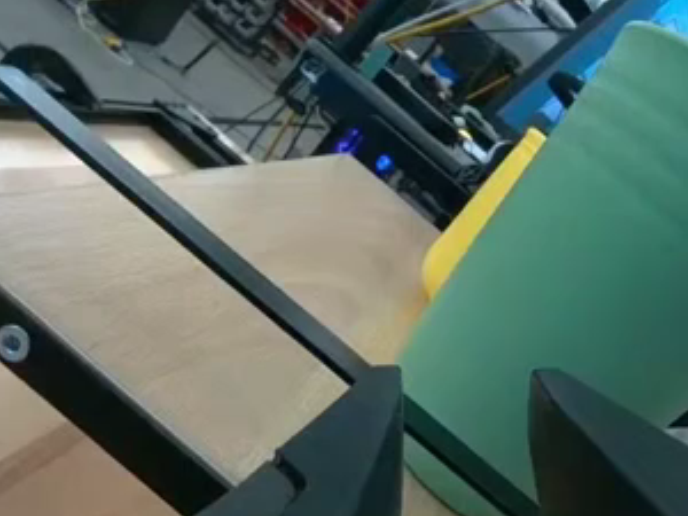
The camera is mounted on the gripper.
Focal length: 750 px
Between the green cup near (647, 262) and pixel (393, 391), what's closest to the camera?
That would be pixel (393, 391).
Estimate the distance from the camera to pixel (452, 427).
About 7.4 inches.
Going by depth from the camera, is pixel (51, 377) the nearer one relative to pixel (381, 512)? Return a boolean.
False
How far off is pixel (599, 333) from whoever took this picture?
That's 6.7 inches.
